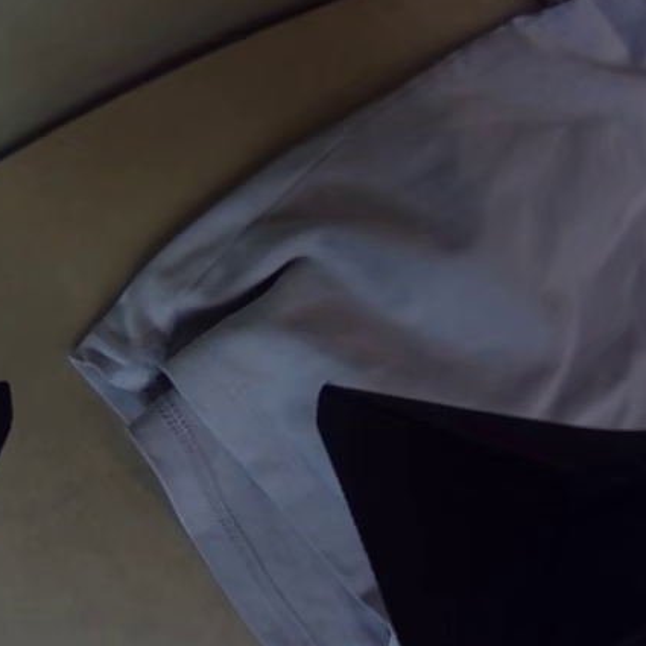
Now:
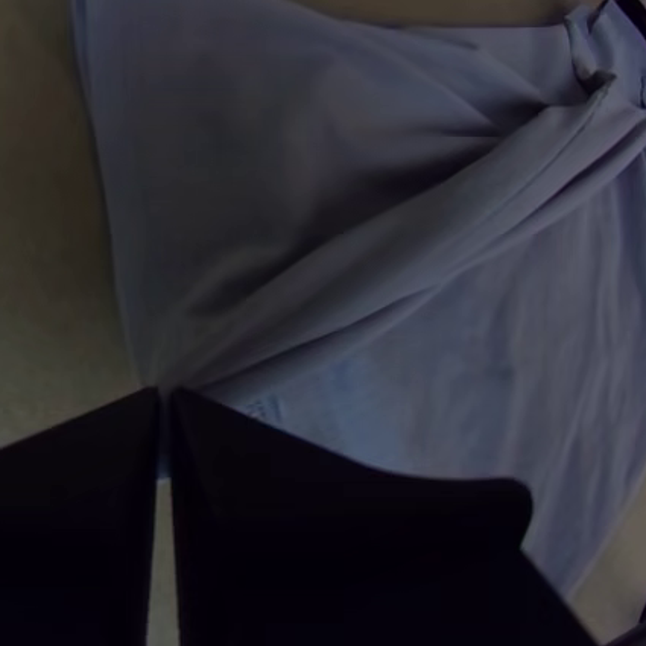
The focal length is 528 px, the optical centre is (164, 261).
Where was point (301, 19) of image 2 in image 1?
hidden
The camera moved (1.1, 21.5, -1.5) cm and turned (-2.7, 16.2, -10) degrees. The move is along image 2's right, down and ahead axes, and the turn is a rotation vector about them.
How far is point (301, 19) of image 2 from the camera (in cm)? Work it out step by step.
In image 1: hidden, so can't triangulate
Depth ≈ 19.6 cm
